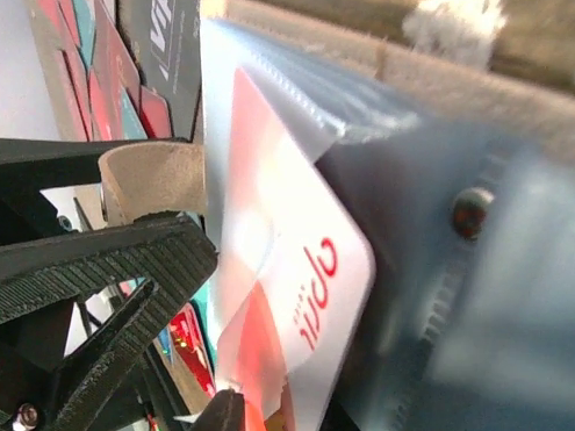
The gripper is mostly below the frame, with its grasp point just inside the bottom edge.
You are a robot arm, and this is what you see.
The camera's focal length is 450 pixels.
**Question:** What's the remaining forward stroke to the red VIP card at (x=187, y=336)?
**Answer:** 0.106m

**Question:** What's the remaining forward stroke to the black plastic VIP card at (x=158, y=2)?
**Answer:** 0.079m

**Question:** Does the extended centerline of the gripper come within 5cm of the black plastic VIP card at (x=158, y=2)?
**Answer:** no

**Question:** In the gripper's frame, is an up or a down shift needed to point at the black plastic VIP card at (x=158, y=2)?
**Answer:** up

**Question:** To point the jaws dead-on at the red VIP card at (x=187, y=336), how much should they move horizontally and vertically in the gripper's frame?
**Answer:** left: 0.040m, down: 0.056m

